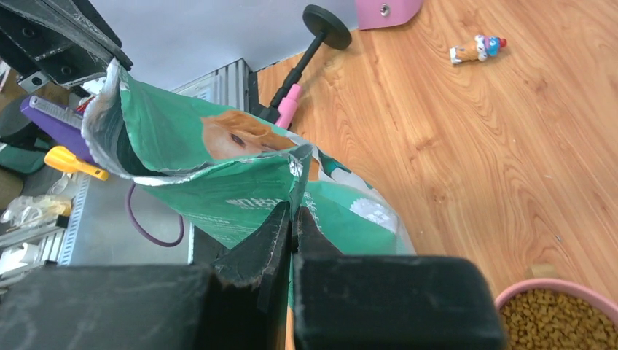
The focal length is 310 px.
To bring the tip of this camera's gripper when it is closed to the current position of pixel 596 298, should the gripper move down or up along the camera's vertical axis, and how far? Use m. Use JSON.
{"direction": "down", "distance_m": 0.104}

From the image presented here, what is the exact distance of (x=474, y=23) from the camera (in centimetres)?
54.7

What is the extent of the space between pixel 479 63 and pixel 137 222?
0.72 m

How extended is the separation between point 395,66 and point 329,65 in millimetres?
136

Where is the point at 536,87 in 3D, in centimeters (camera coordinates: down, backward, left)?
(-12.6, -45.6, -34.0)

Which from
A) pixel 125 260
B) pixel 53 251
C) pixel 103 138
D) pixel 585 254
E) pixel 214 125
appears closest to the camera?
pixel 103 138

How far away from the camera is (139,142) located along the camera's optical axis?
0.15m

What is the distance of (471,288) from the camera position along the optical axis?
33mm

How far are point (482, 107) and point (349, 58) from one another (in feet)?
0.89

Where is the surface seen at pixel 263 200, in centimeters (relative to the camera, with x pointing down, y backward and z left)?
(1.2, -13.8, 1.9)

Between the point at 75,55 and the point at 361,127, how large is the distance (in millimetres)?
419

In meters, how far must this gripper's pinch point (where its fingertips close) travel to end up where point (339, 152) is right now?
0.40

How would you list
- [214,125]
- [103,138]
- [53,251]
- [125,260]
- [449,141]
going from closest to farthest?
[103,138], [214,125], [449,141], [125,260], [53,251]

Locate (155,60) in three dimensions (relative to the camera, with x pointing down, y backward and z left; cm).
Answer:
(-26.8, -73.7, 35.7)

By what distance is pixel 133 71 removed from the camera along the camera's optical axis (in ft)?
2.47

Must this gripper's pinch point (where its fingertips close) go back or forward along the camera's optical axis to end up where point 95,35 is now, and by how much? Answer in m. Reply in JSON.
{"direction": "forward", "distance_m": 0.045}

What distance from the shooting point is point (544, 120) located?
0.43 m

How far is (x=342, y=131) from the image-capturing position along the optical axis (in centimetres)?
55.9

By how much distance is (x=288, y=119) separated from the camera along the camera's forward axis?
1.911 ft

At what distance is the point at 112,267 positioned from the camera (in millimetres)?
34

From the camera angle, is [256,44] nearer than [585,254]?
No

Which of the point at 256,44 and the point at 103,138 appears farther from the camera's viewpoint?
the point at 256,44

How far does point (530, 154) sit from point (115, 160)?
48.2 cm

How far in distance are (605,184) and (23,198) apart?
111.8cm

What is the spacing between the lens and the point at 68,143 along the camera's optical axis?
0.74m

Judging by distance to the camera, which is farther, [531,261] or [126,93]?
[531,261]

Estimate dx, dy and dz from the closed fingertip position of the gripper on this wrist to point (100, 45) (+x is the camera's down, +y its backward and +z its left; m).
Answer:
(-0.098, -0.045, 0.123)
